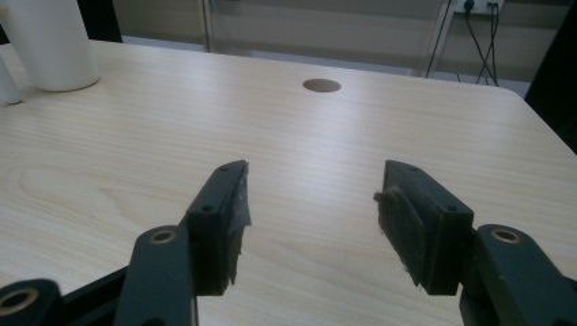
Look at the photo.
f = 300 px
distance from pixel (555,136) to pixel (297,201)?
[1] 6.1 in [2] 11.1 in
[2]
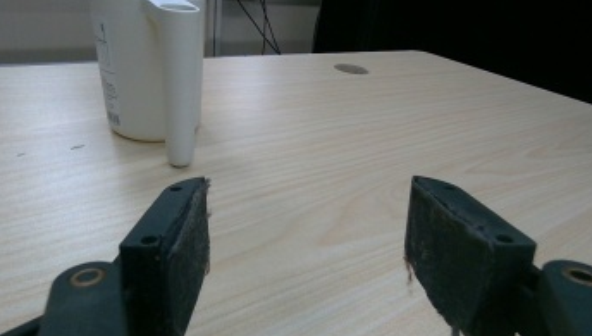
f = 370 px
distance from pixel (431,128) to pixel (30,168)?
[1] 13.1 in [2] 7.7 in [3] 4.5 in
[1]
